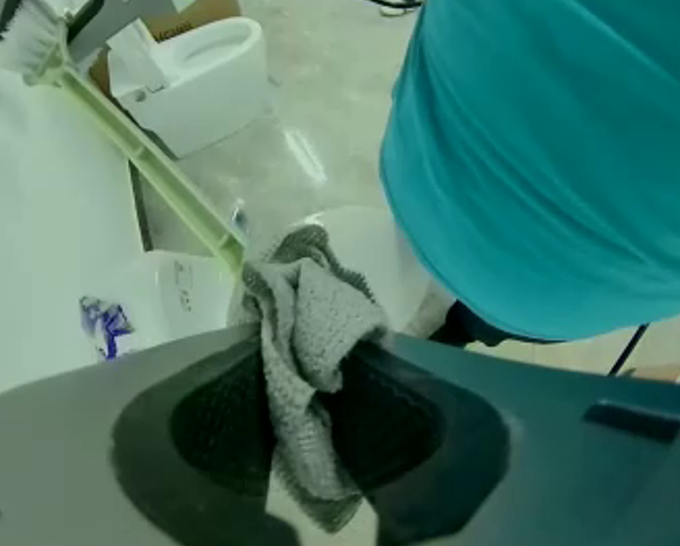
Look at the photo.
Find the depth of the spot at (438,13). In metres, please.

0.189

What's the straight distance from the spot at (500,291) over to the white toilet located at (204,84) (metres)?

1.240

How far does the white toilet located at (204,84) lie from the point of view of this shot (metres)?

1.010

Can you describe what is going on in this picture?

A dark gripper is holding a crumpled grey cloth in what looks like a bathroom or a bathroom showroom. A white toilet, a long-handled brush and a small purple and white item are in view on the left. Someone or something covered in teal fabric takes up the upper right.

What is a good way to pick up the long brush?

Grip it firmly by its pale green handle, keeping clear of the bristles.

